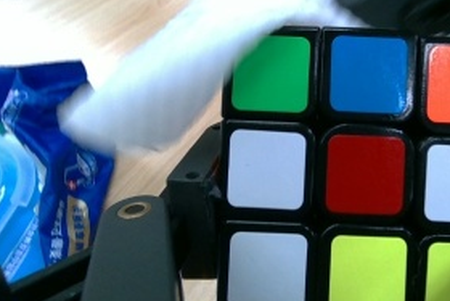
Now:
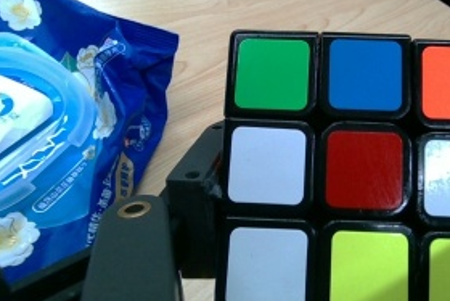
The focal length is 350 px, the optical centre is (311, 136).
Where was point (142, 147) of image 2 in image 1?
[93, 182]
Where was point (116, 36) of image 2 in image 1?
[17, 86]
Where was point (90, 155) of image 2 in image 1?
[38, 210]
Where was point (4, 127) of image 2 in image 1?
out of view
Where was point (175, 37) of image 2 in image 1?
[80, 65]
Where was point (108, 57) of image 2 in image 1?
[15, 110]
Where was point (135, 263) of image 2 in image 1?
on the gripper
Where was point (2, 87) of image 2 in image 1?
out of view
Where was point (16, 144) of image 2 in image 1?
out of view
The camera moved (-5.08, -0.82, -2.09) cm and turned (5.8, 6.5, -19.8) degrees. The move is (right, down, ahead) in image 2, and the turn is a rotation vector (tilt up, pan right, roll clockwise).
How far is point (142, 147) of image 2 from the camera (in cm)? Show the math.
Match in image 1: (93, 182)
Lens distortion: small
Corrected for the turn = (93, 182) rotated by (-5.8, -6.5, 19.8) degrees = (23, 132)
Disparity in x = 23 − 142 = -119 px
Pixels from centre = 23 − 311 = -288 px
Depth = (focal length × move right − pixels from centre × move ahead) ÷ disparity = (350 × (-5.08) − (-288) × (-2.09)) ÷ (-119) = (-1778 − 601.92) ÷ (-119) = -2379.92 ÷ (-119) = 20.0 cm
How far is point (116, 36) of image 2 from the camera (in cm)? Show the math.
Match in image 1: (17, 86)
Lens distortion: small
Corrected for the turn = (17, 86) rotated by (-5.8, -6.5, 19.8) degrees = (-16, 7)
Disparity in x = -16 − 116 = -132 px
Pixels from centre = -16 − 311 = -327 px
Depth = (focal length × move right − pixels from centre × move ahead) ÷ disparity = (350 × (-5.08) − (-327) × (-2.09)) ÷ (-132) = (-1778 − 683.43) ÷ (-132) = -2461.43 ÷ (-132) = 18.6 cm
